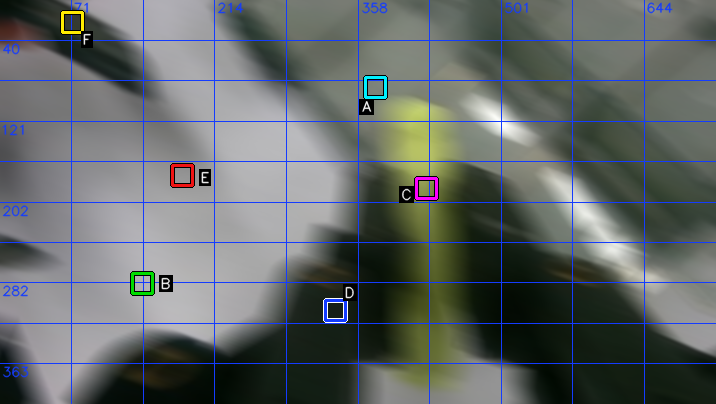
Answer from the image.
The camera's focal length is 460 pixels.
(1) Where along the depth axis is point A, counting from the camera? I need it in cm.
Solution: 15.5 cm
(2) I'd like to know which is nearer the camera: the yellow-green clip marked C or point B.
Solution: the yellow-green clip marked C
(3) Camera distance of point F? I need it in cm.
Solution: 16.7 cm
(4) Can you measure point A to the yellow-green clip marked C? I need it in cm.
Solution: 7.3 cm
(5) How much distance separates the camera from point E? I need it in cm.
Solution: 21.6 cm
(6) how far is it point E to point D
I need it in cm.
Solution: 17.2 cm
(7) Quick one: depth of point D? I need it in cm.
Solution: 6.5 cm
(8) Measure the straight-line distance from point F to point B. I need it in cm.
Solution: 10.8 cm
